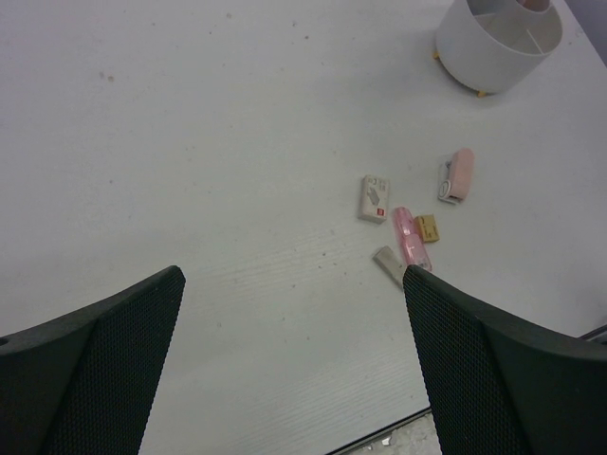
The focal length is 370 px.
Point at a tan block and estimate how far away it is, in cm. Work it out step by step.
Position in the image: (428, 227)
Edge pixels: (422, 215), (430, 242)
Size in the image = √((430 - 422)² + (242 - 215)²) = 28 px
Actual size ≈ 3.4 cm
Distance from the camera = focal length · actual size / size in the image = 370 · 3.4 / 28 = 44.9 cm
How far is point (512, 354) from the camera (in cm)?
7.4
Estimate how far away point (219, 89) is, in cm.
45.3
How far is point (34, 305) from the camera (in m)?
0.336
